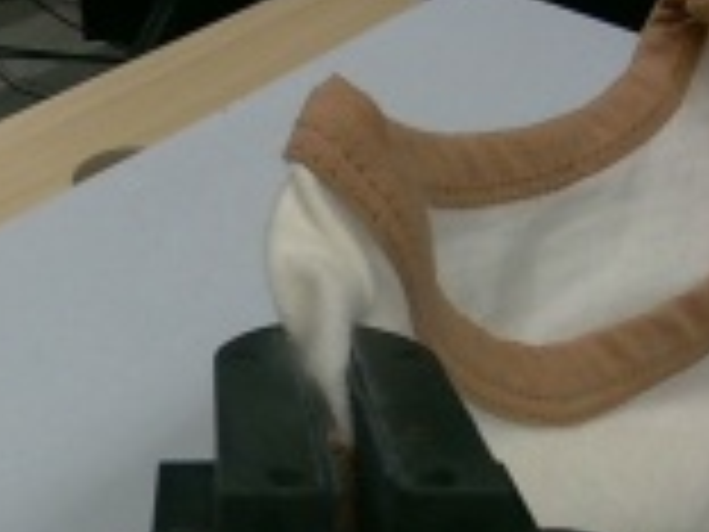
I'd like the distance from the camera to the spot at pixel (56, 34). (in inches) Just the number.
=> 76.4
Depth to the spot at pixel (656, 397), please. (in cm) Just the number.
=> 16.9
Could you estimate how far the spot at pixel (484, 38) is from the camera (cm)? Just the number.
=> 53.2
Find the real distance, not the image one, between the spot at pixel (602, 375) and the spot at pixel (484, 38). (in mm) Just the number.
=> 394
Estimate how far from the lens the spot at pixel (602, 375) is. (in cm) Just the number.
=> 16.2
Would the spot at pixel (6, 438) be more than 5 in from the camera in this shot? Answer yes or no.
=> Yes
